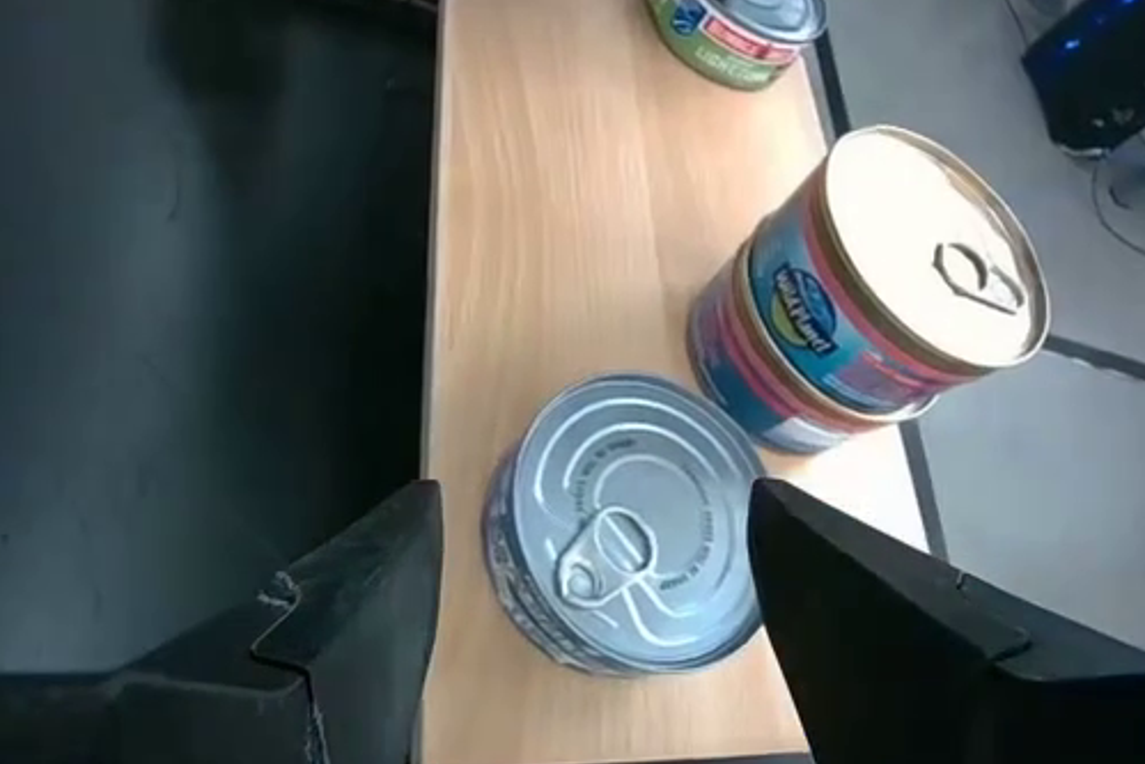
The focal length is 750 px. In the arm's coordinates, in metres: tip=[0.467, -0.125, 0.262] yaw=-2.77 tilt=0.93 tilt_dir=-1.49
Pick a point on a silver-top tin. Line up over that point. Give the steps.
Silver-top tin: at (620, 524)
Spot straight below the gripper: (351, 708)
Error right in the picture ≈ 0.043 m
Error up in the picture ≈ 0.031 m
Picture right, in the arm's axes = (cos(yaw), sin(yaw)) = (cos(-2.77), sin(-2.77)) = (-0.932, -0.363)
Picture up, in the arm's axes = (-sin(yaw), cos(yaw)) = (0.363, -0.932)
Move = error right · picture right + error up · picture up = 0.043 · (-0.932, -0.363) + 0.031 · (0.363, -0.932) = (-0.029, -0.045) m
Target = tip + move = (0.467, -0.125) + (-0.029, -0.045) = (0.438, -0.170) m
Length of the move = √((-0.029)² + (-0.045)²) = 0.054 m
Already lined up (within 0.02 m)? 0.054 ≥ 0.02, so no
